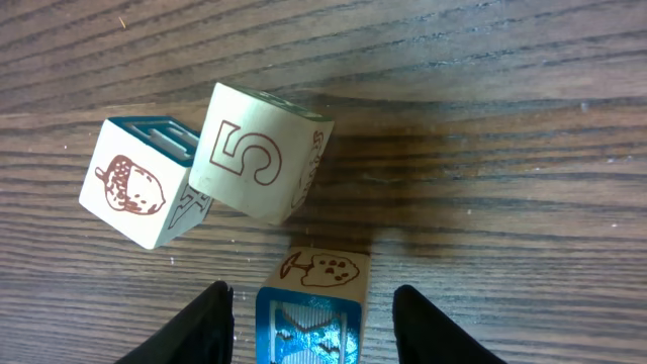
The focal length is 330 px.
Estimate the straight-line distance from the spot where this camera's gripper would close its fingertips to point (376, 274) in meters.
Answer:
0.031

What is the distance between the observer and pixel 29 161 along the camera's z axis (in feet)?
0.467

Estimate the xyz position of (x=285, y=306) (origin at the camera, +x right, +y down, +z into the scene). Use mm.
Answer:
(-10, 34, 89)

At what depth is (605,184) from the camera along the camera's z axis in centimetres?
9.7

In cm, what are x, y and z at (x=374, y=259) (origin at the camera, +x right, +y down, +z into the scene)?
(1.9, 2.8, 11.7)

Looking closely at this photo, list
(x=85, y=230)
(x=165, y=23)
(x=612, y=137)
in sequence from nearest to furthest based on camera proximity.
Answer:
(x=612, y=137), (x=165, y=23), (x=85, y=230)

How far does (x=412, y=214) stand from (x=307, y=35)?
0.226 feet

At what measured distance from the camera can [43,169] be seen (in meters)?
0.142

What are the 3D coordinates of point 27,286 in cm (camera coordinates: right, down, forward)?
(-14.2, 5.2, 15.8)

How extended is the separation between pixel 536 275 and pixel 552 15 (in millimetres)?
79

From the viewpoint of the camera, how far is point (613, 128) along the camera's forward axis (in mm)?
94

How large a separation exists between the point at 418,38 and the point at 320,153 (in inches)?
1.82

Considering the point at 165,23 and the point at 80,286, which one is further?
the point at 80,286

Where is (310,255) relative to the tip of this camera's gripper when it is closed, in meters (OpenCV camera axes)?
(-0.003, -0.009, 0.019)

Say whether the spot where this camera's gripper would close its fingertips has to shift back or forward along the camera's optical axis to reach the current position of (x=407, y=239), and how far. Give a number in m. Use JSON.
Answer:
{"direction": "forward", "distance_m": 0.018}

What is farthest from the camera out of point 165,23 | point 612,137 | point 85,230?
point 85,230

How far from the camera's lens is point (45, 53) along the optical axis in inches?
5.11

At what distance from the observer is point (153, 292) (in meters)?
0.142

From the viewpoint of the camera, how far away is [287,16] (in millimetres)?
107

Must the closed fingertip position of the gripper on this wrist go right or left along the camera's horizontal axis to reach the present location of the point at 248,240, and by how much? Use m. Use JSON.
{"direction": "left", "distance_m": 0.028}

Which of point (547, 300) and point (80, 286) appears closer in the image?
point (547, 300)

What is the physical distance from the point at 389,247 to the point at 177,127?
0.086 m

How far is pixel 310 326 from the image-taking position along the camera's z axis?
0.088m

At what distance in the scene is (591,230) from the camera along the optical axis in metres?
0.100

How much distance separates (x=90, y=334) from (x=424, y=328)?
0.532 ft

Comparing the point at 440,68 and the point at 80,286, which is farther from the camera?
the point at 80,286

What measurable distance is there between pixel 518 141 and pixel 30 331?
23.3 cm
